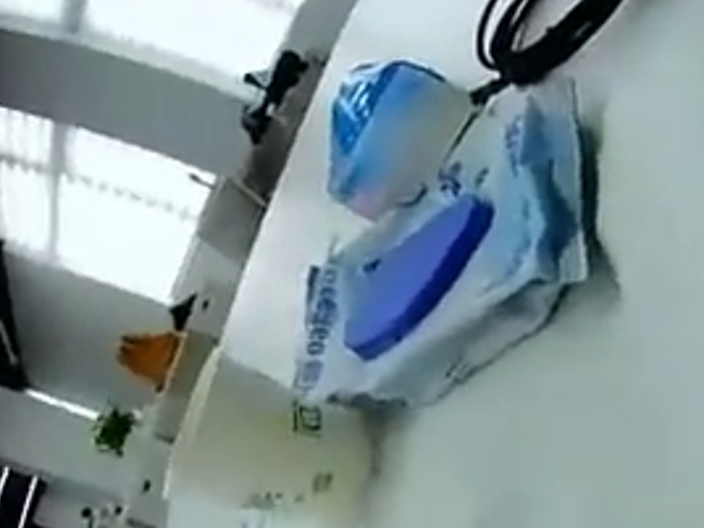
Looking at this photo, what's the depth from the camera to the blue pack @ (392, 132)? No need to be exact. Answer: About 0.3 meters
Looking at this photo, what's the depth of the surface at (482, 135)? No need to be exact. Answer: About 0.3 meters
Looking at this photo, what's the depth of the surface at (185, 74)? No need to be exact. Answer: About 2.9 meters
